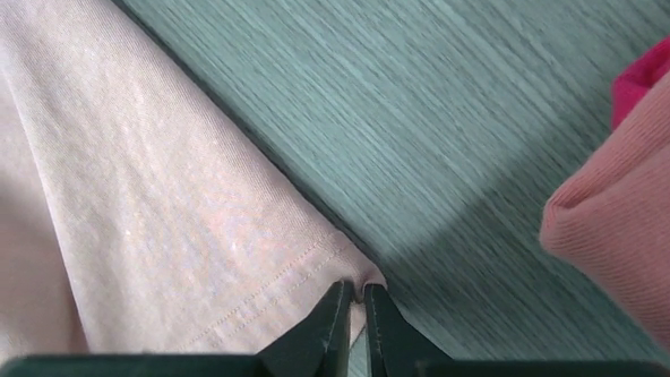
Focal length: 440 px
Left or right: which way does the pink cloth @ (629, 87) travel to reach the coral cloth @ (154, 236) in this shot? Left
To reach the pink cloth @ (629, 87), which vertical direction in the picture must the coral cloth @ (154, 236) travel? Up
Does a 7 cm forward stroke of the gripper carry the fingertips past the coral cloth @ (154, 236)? Yes
